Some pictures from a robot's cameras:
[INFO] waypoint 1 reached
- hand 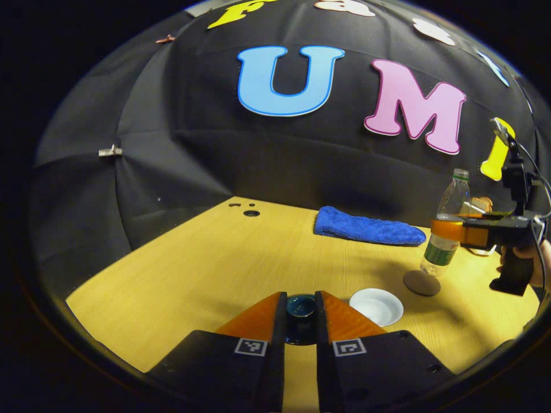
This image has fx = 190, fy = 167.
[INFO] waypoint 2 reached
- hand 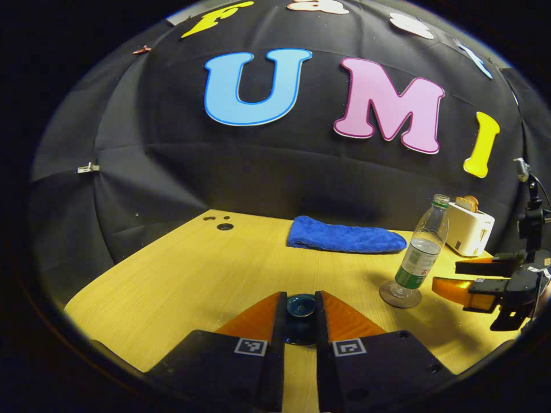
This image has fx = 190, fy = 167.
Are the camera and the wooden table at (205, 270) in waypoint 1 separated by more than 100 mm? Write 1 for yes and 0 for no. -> 1
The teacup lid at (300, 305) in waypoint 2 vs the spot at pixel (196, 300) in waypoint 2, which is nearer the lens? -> The teacup lid at (300, 305) in waypoint 2.
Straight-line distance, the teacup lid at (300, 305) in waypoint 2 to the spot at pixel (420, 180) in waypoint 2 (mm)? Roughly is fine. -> Around 569 mm.
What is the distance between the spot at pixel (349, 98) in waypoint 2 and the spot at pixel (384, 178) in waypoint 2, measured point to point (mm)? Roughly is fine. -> Around 290 mm.
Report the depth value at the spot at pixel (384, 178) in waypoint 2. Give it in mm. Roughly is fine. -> Around 474 mm.
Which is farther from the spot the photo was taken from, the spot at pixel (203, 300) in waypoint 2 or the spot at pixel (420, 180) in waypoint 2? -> The spot at pixel (420, 180) in waypoint 2.
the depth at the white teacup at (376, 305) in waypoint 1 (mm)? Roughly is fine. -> Around 194 mm.
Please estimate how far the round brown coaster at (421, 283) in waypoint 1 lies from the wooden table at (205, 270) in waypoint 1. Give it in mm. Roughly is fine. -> Around 428 mm.
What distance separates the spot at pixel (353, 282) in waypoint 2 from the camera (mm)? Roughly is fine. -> Around 313 mm.
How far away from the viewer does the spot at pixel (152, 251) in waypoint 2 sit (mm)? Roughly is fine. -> Around 388 mm.
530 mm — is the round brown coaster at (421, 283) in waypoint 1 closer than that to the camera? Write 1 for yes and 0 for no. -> 1
